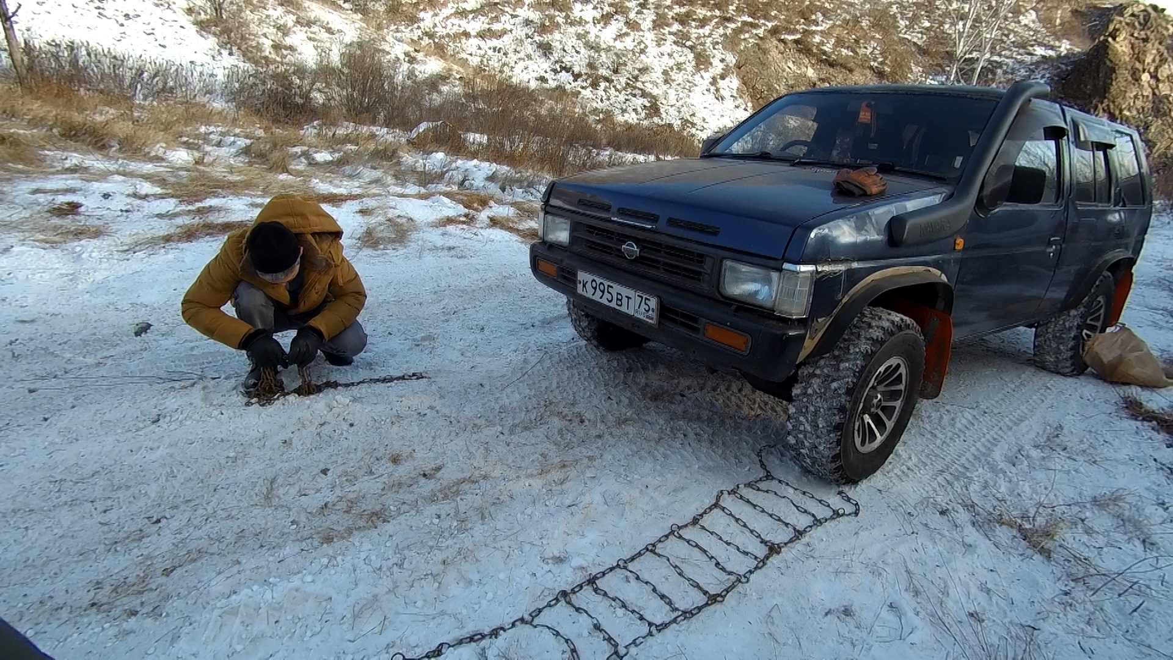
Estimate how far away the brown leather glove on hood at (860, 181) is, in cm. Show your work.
Endpoints: (833, 183), (886, 181)
True span ≈ 23.1 cm
Apparent span = √((886 - 833)² + (183 - 181)²) = 53 px
Focal length ≈ 620 px
Depth = focal length × true span / apparent span = 620 × 23.1 / 53 = 270.2 cm
